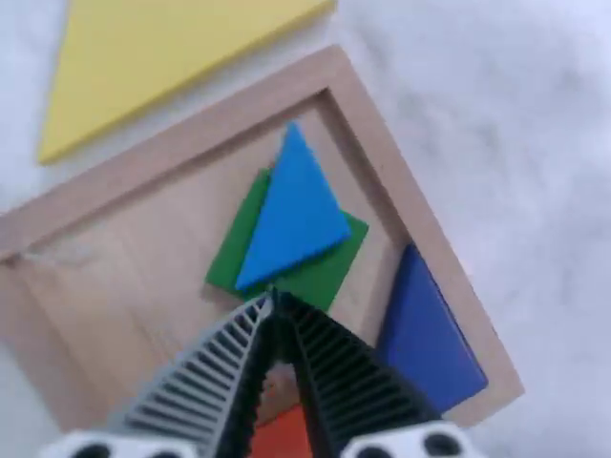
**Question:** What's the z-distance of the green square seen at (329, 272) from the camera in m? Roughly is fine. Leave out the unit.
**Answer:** 0.13

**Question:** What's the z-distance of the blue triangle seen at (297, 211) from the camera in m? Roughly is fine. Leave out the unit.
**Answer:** 0.12

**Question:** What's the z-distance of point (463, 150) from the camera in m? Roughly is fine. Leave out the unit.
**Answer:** 0.14

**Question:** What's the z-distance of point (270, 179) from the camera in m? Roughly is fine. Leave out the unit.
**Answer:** 0.12

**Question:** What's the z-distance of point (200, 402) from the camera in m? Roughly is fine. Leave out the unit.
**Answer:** 0.08

